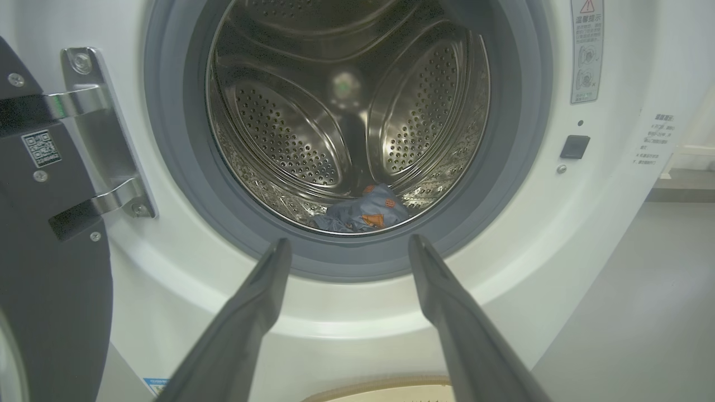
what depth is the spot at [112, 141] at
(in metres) 0.207m
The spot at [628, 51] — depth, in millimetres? 202mm
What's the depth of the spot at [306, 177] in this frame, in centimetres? 61.9cm
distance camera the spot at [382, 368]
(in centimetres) 38.1cm
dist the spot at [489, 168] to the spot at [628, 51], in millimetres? 135mm
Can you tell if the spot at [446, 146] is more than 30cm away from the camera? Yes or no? yes
